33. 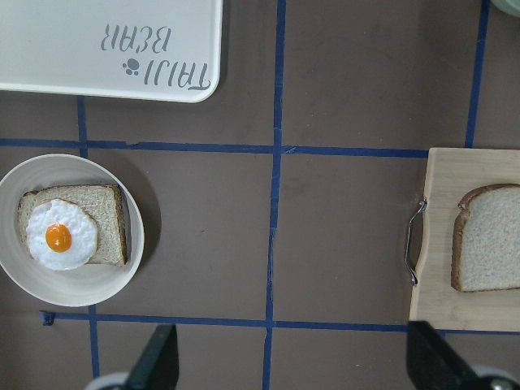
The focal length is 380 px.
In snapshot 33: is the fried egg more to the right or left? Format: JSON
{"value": "left"}
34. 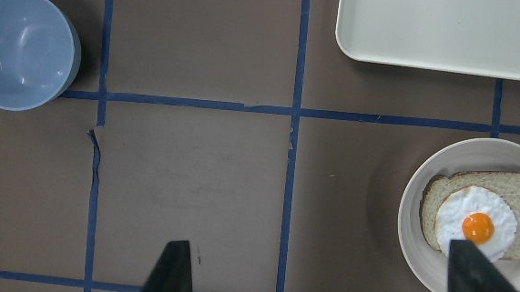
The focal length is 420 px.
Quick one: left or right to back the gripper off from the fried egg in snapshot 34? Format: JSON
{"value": "left"}
